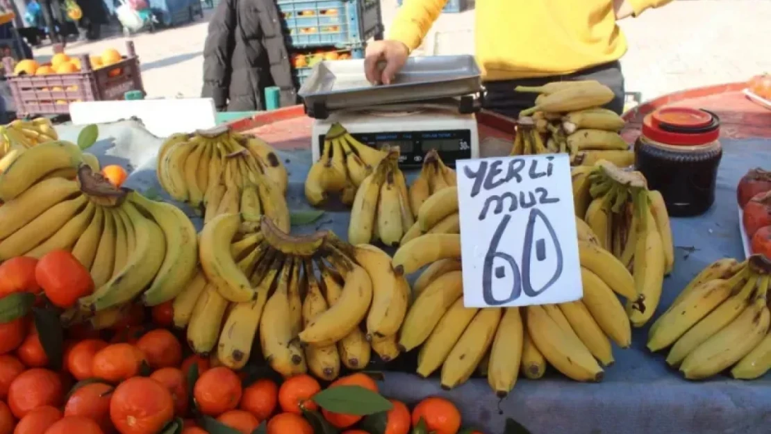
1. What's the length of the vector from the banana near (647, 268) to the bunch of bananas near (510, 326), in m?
0.25 meters
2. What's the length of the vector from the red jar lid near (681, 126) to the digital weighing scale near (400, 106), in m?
0.55 meters
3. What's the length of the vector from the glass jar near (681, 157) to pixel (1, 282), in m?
1.09 meters
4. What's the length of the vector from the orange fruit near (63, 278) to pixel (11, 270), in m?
0.09 meters
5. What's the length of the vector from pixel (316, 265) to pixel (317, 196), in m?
0.39 meters
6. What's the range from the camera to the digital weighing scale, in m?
1.71 meters
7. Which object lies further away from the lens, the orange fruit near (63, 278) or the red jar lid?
The red jar lid
